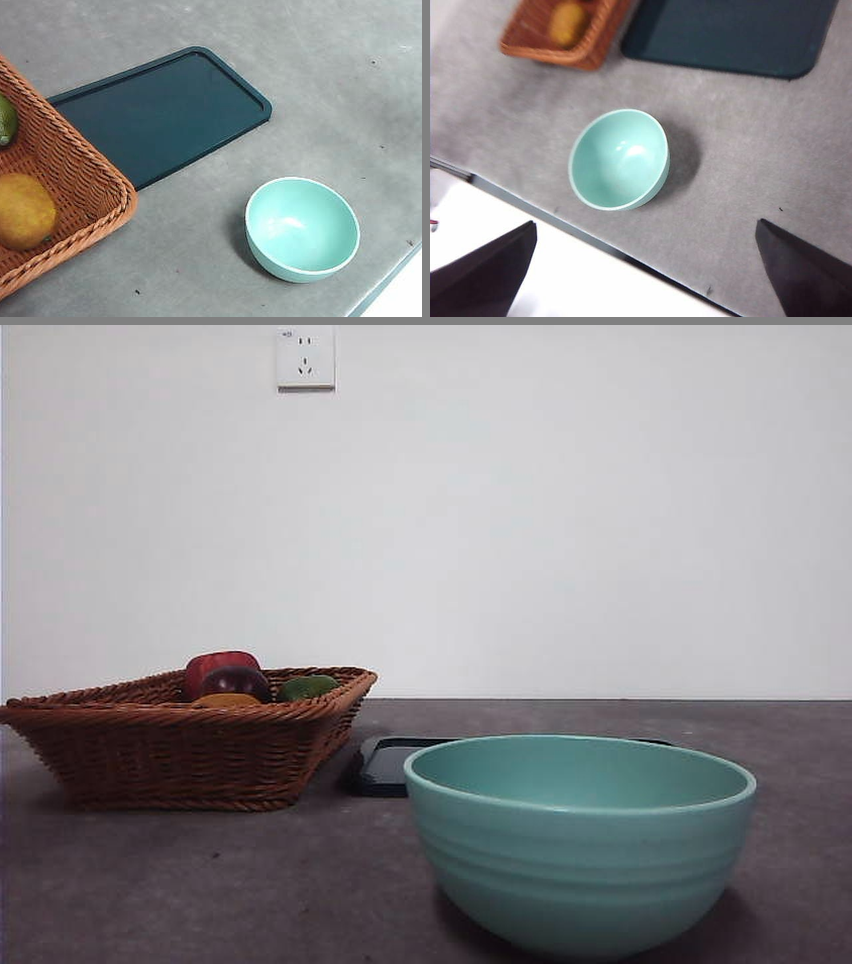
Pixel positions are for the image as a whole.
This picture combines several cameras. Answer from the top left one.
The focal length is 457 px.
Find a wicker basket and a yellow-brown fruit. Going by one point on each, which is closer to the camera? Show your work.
Wicker basket: at (98, 184), depth ≈ 43.5 cm
Yellow-brown fruit: at (16, 209), depth ≈ 39.3 cm
Depths: 39.3 < 43.5
Closer to the camera: yellow-brown fruit
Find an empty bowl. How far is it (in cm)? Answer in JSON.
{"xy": [301, 230], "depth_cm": 51.5}
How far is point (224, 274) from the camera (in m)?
0.467
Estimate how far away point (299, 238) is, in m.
0.511
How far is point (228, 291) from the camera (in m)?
0.458
